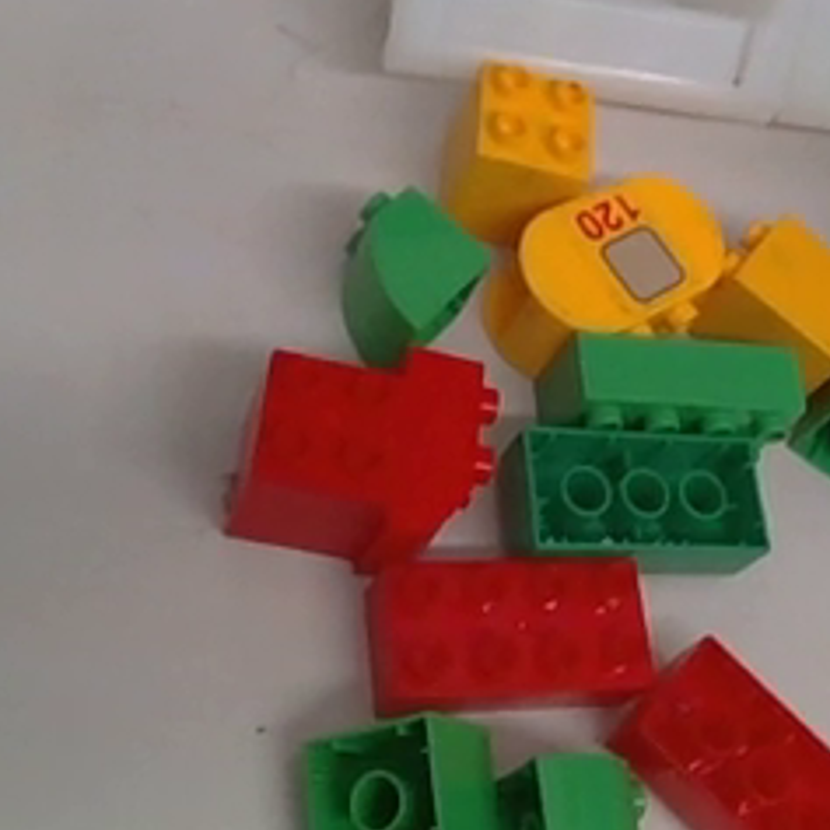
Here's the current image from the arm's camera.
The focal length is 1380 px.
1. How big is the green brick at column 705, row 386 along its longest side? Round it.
7 cm
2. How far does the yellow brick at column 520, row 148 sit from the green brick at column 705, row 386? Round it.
8 cm
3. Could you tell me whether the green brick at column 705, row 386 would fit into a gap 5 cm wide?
Yes
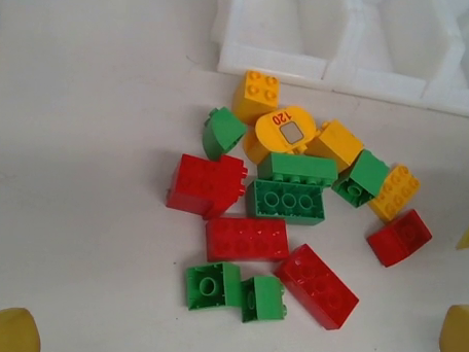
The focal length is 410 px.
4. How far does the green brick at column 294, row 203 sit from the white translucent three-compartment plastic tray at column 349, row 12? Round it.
19 cm
